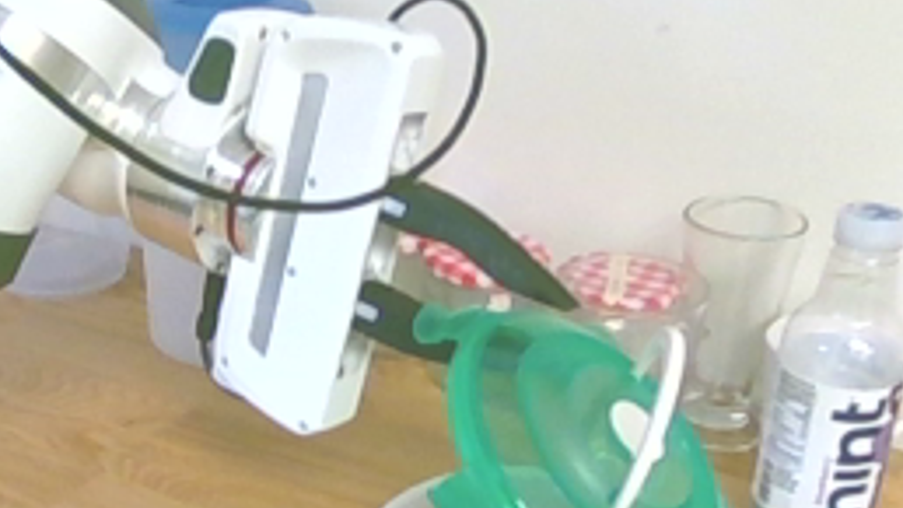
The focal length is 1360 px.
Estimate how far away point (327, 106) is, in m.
0.621
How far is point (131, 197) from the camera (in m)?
0.669
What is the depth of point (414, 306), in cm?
62.8
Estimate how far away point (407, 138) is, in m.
0.634
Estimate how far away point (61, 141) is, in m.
0.623
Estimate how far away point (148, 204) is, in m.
0.663
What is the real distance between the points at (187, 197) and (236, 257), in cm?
4.1
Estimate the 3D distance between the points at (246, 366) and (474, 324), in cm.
12.9
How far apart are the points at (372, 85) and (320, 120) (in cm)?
3.3
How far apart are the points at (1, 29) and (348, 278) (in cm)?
18.9
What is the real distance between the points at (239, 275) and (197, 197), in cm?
4.8
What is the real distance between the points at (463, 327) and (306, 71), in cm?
13.8
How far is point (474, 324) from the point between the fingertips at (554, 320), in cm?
3.6
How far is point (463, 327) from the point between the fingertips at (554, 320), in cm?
4.1
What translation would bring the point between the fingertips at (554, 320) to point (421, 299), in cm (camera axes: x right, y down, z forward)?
-5.7, -1.1, 2.3
